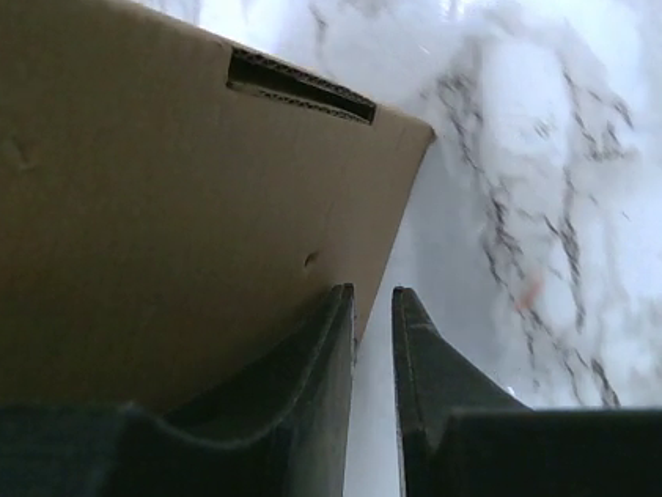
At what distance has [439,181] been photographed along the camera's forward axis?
0.189 m

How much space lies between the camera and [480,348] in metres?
0.189

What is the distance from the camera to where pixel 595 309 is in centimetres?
17.5

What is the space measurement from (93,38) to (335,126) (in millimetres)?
65

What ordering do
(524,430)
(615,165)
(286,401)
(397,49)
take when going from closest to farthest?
(524,430) → (286,401) → (615,165) → (397,49)

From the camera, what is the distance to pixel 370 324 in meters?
0.202

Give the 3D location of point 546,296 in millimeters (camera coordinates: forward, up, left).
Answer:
(180, -14, -65)

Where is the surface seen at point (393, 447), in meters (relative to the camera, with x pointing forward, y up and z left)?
(0.203, -0.065, -0.021)

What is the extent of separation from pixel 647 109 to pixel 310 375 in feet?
0.429

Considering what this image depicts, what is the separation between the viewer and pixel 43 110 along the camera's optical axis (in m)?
0.064

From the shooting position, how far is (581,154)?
6.79 inches

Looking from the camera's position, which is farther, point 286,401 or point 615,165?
point 615,165

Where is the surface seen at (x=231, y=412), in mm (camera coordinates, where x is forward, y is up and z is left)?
(78, -20, 12)

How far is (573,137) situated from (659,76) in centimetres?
2.9

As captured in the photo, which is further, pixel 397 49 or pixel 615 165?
pixel 397 49

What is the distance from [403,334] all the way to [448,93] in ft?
0.326

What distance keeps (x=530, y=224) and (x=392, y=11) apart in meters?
0.079

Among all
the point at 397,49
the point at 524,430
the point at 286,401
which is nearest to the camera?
the point at 524,430

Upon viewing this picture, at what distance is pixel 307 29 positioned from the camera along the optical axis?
7.90 inches

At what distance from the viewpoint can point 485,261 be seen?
0.611 ft

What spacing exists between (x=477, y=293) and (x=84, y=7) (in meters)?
0.148

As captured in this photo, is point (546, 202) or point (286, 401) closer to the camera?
point (286, 401)

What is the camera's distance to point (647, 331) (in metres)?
0.170
